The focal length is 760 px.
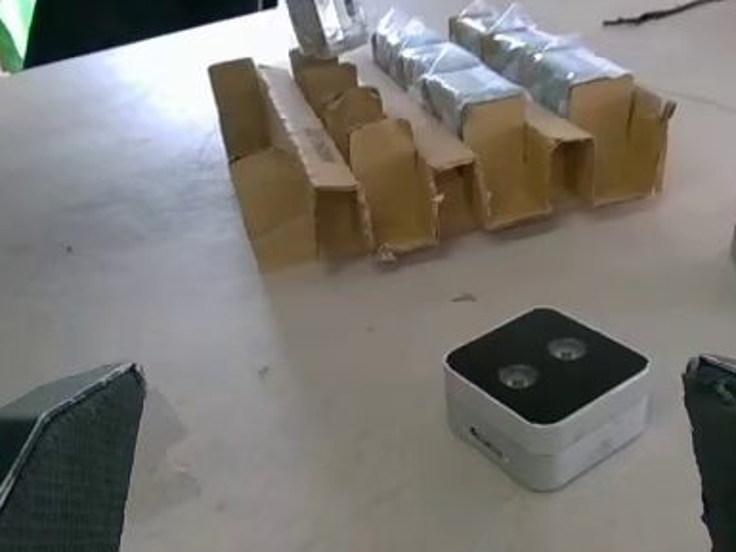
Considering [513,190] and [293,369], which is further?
[513,190]

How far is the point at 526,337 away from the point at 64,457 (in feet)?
0.502

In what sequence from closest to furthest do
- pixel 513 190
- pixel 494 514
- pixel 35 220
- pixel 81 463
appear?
pixel 81 463 < pixel 494 514 < pixel 513 190 < pixel 35 220

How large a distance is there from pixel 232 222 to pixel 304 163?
0.232 feet

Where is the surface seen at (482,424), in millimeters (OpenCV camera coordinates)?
(29, 38, 193)

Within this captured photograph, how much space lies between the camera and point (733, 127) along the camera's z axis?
36.4 centimetres

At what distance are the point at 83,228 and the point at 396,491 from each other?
23.5 centimetres

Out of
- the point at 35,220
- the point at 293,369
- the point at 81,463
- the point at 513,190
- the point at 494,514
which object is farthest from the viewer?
the point at 35,220

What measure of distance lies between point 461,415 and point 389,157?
0.124m

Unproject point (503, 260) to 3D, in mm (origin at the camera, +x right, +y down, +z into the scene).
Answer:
(51, -6, 286)

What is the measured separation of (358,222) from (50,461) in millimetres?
223

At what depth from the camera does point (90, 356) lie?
0.860 feet

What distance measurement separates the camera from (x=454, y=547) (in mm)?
172

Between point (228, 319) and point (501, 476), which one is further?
point (228, 319)

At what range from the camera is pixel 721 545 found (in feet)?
0.295

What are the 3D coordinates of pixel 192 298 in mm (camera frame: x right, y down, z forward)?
(-68, 9, 290)

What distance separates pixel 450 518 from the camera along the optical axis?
18.1 cm

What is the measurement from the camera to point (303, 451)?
208mm

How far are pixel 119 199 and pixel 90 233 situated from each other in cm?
3.9

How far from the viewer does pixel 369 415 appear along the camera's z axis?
0.716ft

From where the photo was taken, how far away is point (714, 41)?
0.482m

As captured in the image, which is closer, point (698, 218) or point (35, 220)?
point (698, 218)

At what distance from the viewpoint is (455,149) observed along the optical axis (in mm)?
292
